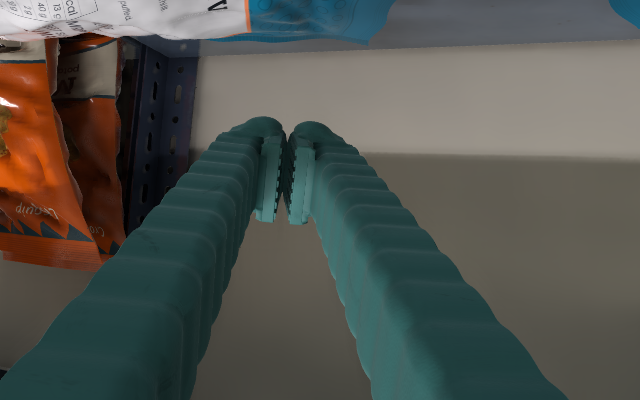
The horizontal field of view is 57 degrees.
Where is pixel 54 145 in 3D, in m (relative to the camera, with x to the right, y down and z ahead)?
(-0.222, -0.045, 0.491)

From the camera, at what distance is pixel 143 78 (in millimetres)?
630

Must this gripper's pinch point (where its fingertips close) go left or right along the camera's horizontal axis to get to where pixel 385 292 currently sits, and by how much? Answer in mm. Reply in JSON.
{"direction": "right", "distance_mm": 34}

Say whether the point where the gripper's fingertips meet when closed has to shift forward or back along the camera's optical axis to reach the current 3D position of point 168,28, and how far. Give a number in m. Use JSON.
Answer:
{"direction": "forward", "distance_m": 0.043}

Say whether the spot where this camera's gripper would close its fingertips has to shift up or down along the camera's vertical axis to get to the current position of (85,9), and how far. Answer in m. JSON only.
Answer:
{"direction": "up", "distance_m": 0.085}

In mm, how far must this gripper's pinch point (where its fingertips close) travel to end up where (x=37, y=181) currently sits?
284

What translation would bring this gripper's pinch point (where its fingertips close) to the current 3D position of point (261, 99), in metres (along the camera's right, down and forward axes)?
(-0.045, -0.093, 0.336)

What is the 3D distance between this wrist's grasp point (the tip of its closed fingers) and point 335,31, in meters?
0.15

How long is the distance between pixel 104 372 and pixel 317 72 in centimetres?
55.2

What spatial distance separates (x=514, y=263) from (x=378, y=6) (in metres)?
0.28

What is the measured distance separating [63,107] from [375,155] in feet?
1.03

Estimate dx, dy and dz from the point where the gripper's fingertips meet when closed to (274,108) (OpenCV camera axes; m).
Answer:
(-0.031, -0.082, 0.329)

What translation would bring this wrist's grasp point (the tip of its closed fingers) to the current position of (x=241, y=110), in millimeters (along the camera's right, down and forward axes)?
(-68, -82, 343)

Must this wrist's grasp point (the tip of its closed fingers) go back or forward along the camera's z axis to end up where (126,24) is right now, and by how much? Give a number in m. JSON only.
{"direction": "forward", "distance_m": 0.029}

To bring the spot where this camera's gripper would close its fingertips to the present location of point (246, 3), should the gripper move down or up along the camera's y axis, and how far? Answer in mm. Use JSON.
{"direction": "up", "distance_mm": 98}

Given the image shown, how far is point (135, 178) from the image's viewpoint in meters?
0.62

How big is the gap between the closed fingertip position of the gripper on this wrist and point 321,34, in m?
0.15

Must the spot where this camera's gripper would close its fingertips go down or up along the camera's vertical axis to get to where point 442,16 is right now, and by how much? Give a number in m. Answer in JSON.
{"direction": "up", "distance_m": 0.134}

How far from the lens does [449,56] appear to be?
22.42 inches

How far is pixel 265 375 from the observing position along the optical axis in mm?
605
